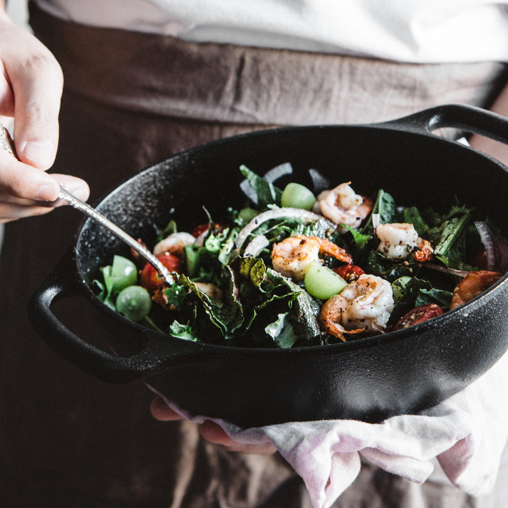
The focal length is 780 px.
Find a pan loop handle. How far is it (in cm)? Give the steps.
Location: (82, 347)
Edge pixels: (32, 294), (153, 373)
Size in pixels = √((153 − 32)² + (373 − 294)²) = 145 px
True size ≈ 7.5 cm
Depth = focal length × true size ÷ size in pixels = 780 × 7.5 ÷ 145 = 40.3 cm
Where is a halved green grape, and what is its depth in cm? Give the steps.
Location: (322, 281)
Edge pixels: (305, 272), (340, 291)
Size in pixels = √((340 − 305)² + (291 − 272)²) = 40 px
True size ≈ 2.4 cm
Depth = focal length × true size ÷ size in pixels = 780 × 2.4 ÷ 40 = 46.8 cm
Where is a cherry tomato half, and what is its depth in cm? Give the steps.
Location: (418, 315)
Edge pixels: (394, 327), (439, 307)
Size in pixels = √((439 − 394)² + (327 − 307)²) = 49 px
True size ≈ 2.8 cm
Depth = focal length × true size ÷ size in pixels = 780 × 2.8 ÷ 49 = 44.6 cm
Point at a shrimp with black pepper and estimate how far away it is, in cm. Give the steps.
Location: (303, 254)
Edge pixels: (272, 260), (345, 250)
Size in pixels = √((345 − 272)² + (260 − 250)²) = 74 px
True size ≈ 4.6 cm
Depth = focal length × true size ÷ size in pixels = 780 × 4.6 ÷ 74 = 48.5 cm
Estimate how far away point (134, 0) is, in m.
0.562
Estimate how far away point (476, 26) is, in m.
0.560
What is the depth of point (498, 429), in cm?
46.6
